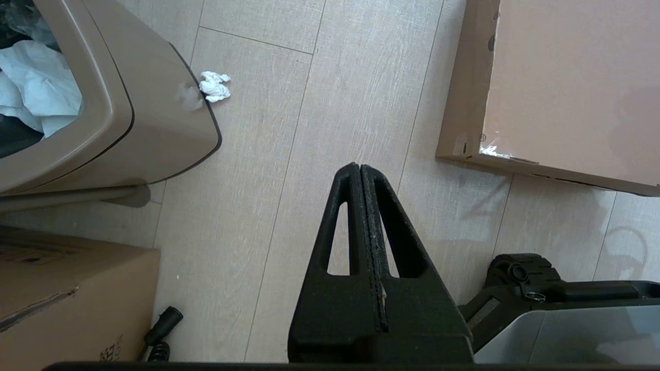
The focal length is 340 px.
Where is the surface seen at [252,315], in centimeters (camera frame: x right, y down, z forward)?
(-14.7, 23.9, 63.5)

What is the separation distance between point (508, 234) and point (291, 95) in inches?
19.43

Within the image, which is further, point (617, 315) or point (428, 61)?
point (428, 61)

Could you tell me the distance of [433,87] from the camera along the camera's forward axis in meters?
0.63

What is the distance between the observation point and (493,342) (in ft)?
1.24

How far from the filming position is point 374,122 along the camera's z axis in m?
0.63

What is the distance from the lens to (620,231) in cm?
64.4

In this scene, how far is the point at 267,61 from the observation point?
2.049ft

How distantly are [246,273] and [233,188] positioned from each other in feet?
0.54

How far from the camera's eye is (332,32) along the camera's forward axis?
625mm

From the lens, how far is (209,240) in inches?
25.01

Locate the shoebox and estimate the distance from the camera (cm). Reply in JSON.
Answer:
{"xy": [562, 87], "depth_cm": 47.2}

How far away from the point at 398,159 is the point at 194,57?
0.43 meters

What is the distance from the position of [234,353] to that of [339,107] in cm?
50.8

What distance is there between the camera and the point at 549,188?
641mm

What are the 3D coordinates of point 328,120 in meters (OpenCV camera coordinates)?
(-0.003, -0.130, 0.629)

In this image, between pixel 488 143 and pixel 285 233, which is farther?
pixel 285 233
